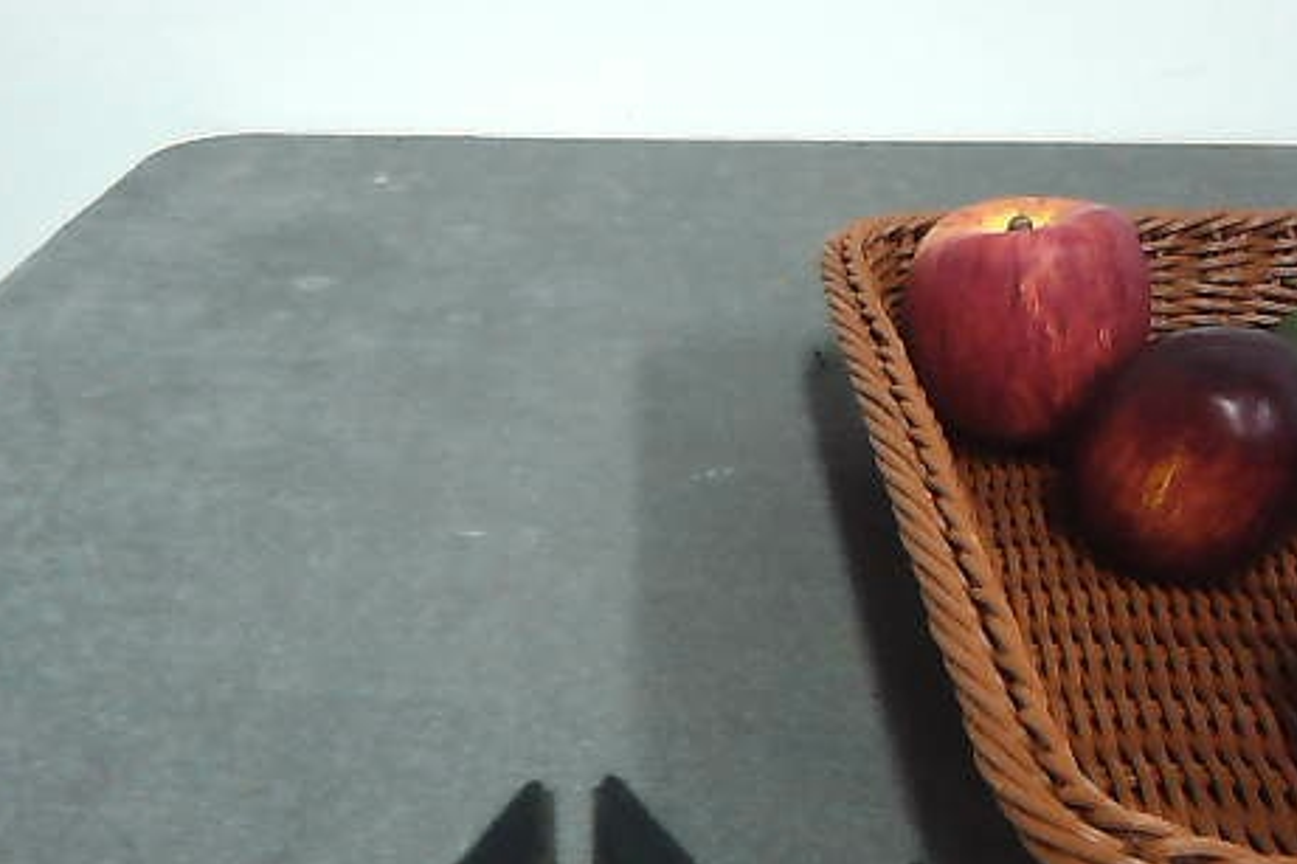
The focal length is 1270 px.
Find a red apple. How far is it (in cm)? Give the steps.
Position in the image: (1025, 296)
Endpoints: (1026, 198), (1026, 443)
Apparent size = 443 - 198 = 245 px
Real size ~ 7.1 cm
Depth = focal length * real size / apparent size = 1270 * 7.1 / 245 = 36.8 cm
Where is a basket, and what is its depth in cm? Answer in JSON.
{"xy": [1138, 713], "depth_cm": 29.1}
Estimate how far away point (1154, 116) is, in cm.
68.9
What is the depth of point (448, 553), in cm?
36.4
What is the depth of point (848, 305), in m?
0.365
